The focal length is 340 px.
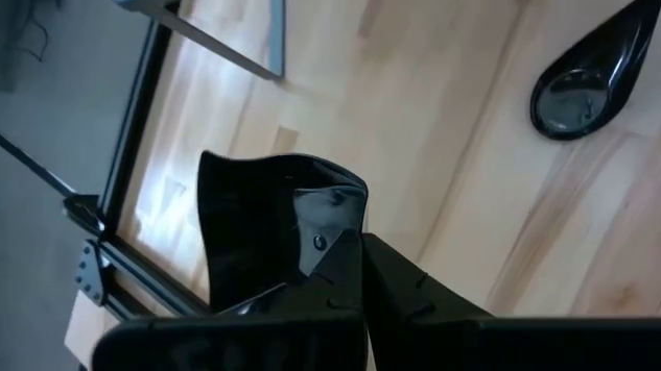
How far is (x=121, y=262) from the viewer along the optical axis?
0.416 metres

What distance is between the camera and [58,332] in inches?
63.99

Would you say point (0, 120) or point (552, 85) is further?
point (0, 120)

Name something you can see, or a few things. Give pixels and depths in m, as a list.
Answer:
- square black plate (275, 222): 0.164 m

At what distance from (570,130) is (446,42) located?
0.399 ft

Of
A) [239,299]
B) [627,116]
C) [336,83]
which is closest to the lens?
[239,299]

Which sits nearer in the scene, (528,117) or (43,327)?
(528,117)

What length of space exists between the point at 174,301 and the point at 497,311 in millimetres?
336

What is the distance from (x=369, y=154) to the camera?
31.0 cm

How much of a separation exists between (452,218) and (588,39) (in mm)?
166

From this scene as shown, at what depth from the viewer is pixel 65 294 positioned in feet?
5.325

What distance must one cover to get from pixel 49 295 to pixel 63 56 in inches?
46.91

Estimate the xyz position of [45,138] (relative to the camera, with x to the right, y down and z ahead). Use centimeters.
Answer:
(-144.3, -24.1, 170.5)

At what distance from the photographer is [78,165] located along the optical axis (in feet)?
5.264

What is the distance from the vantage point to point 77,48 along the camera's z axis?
164.6 centimetres

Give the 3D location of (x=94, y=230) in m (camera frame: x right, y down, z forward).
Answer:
(-0.297, 0.057, 0.423)

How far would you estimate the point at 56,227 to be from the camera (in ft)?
5.469

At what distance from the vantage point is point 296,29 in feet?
1.146
